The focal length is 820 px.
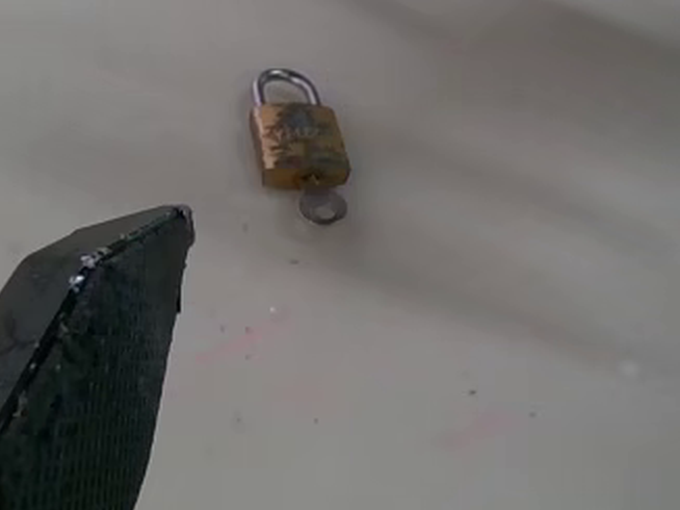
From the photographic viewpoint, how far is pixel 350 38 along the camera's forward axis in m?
0.250

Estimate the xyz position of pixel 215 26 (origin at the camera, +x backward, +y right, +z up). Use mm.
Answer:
(-238, -36, 67)

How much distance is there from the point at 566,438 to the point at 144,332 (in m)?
0.120

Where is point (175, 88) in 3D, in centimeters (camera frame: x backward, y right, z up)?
(-21.9, -4.4, 4.4)

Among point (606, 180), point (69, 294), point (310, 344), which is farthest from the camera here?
point (606, 180)

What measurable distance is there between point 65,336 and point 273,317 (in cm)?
11.2

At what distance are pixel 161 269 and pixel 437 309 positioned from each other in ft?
0.361

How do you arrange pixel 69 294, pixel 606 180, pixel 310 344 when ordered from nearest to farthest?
pixel 69 294 < pixel 310 344 < pixel 606 180

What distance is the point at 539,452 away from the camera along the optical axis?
176 mm

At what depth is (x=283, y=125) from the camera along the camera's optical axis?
21.0 cm

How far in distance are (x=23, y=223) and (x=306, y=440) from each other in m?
0.078

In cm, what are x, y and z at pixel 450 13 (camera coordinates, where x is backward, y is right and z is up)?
(-27.4, 3.7, 8.2)

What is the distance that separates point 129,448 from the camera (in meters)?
0.082

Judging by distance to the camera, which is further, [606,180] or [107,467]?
[606,180]

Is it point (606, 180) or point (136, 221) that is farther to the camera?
point (606, 180)

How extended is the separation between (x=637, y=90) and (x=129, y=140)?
170 mm

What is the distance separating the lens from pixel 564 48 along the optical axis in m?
0.279

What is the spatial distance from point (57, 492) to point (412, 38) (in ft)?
0.704

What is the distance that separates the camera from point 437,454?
170 mm

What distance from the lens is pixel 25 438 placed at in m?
0.064

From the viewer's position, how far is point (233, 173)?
205 mm

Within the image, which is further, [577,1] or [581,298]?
[577,1]

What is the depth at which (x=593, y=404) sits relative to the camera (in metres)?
0.187
